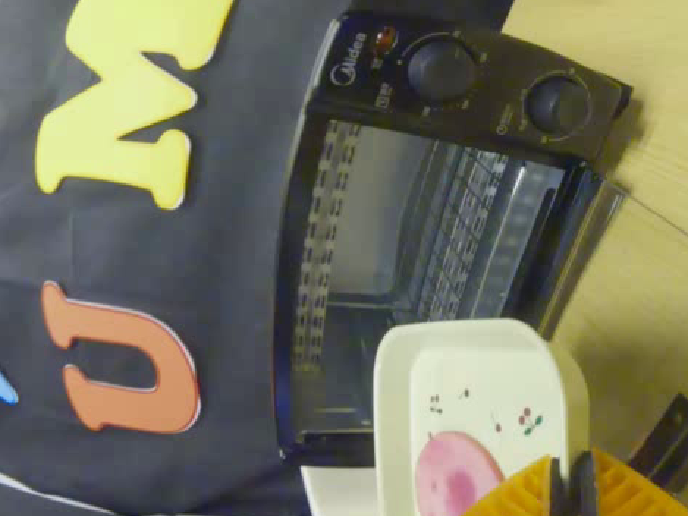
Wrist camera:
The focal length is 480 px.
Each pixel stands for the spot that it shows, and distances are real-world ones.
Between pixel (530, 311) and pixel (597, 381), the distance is 7.9 centimeters.
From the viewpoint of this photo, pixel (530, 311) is 32.4 centimeters away.
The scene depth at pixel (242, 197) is 71.6 centimeters.
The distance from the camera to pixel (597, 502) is 9.3 centimeters.
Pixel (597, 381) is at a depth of 27.1 centimeters.
